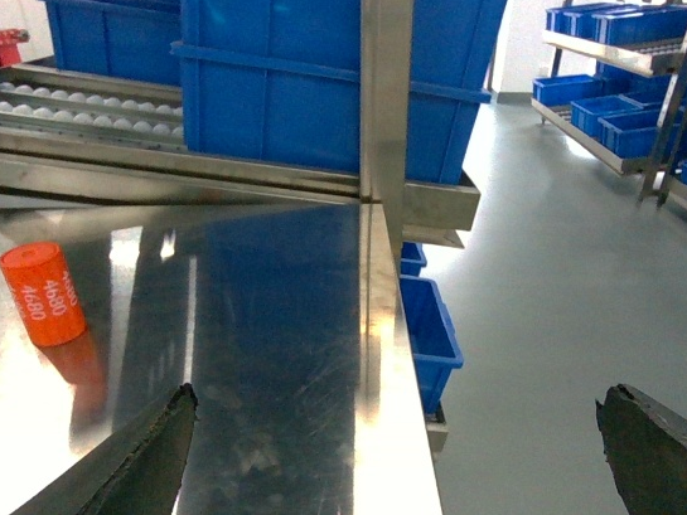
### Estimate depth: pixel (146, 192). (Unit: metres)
roughly 0.772 m

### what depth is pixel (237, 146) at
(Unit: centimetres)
roughly 82.9 cm

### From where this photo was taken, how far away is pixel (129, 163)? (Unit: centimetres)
roughly 78.6 cm

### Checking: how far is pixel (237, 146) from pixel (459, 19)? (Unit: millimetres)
roughly 384 mm

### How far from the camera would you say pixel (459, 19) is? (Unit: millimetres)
roughly 730 mm

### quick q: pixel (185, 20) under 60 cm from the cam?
no

